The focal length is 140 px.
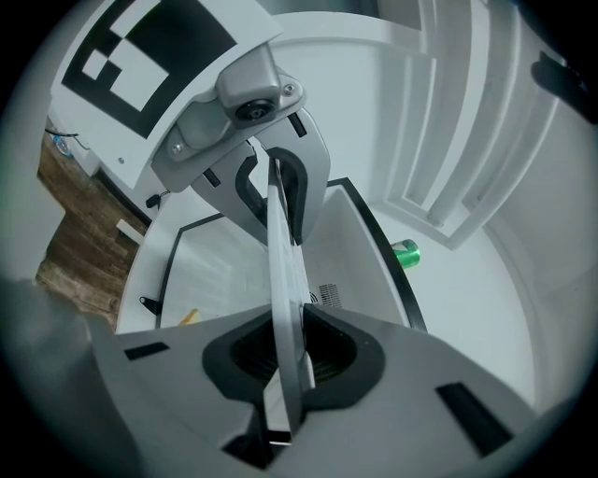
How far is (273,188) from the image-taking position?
0.115m

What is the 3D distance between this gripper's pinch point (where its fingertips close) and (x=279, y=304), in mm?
33

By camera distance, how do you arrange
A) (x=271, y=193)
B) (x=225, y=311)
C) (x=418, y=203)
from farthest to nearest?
(x=418, y=203), (x=225, y=311), (x=271, y=193)

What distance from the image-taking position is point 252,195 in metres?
0.101

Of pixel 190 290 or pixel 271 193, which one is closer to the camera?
pixel 271 193

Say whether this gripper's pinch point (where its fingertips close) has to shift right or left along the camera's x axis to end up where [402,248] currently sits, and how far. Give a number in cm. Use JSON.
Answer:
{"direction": "right", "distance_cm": 22.7}

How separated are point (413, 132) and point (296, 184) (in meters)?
0.963

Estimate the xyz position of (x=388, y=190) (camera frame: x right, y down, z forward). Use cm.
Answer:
(64.1, -33.0, 89.6)

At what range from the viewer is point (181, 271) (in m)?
0.273

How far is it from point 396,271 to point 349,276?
0.682ft

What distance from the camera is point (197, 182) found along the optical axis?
0.075 meters

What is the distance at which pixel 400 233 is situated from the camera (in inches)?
31.06

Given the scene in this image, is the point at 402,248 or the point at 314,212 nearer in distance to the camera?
the point at 314,212

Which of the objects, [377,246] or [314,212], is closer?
[314,212]

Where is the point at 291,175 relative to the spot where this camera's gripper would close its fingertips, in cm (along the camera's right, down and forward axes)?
(0.0, -10.4, 0.6)

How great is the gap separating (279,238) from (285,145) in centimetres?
6.4

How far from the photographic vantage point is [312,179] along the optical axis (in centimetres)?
9.6

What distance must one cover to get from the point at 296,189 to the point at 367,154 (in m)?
0.785

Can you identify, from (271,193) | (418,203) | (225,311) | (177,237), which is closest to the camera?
(271,193)

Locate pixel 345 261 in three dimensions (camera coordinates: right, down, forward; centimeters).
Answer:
(13.1, 7.3, 38.9)

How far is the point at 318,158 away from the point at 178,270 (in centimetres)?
37.0

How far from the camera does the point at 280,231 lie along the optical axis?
0.107m

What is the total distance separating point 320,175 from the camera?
3.78 inches

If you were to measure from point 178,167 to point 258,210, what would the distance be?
0.060 m

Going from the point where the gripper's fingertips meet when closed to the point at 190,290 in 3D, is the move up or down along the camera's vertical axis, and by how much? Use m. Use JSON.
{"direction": "down", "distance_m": 0.079}

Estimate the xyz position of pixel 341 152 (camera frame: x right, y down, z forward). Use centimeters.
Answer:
(21.2, -42.5, 63.7)

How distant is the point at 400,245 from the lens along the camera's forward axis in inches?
10.68
